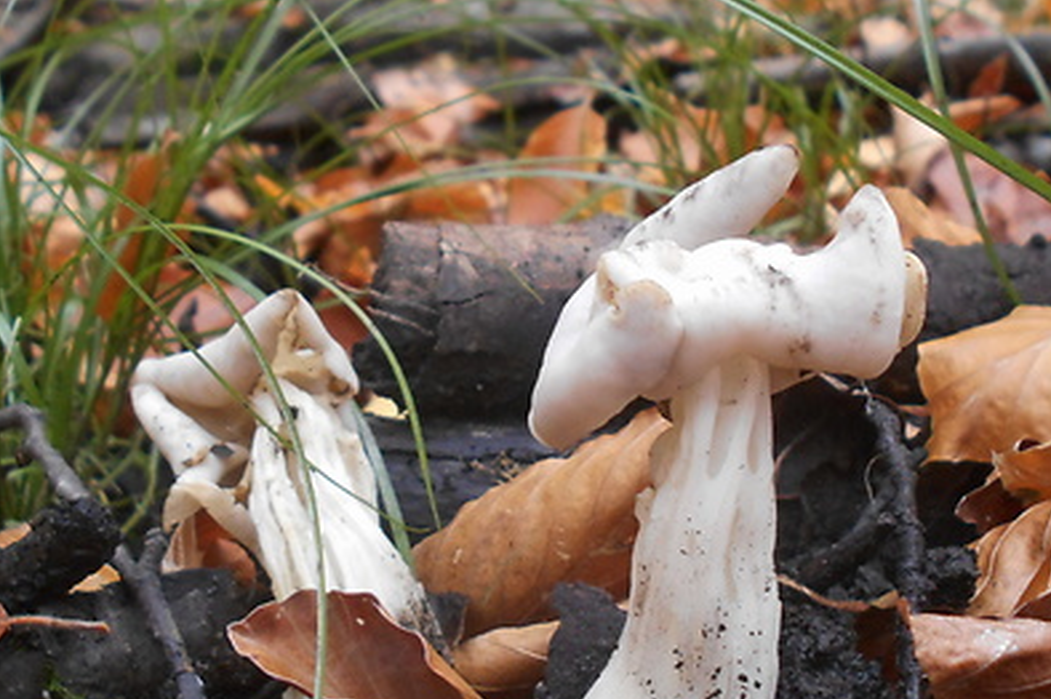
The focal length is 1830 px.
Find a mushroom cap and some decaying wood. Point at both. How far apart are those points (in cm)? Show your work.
Mushroom cap: at (726, 316), depth ≈ 17.8 cm
Decaying wood: at (529, 276), depth ≈ 26.6 cm
Gap across the image ≈ 2.2 cm
Depth gap = 26.6 - 17.8 = 8.8 cm
Distance = sqrt(gap across the image^2 + depth gap^2) = sqrt(2.2^2 + 8.8^2) = 9.1 cm
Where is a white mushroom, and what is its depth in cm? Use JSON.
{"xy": [692, 590], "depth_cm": 19.1}
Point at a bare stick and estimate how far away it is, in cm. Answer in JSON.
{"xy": [132, 577], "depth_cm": 22.5}
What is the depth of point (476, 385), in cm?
26.6
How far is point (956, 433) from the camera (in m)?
0.239
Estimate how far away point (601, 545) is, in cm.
23.4
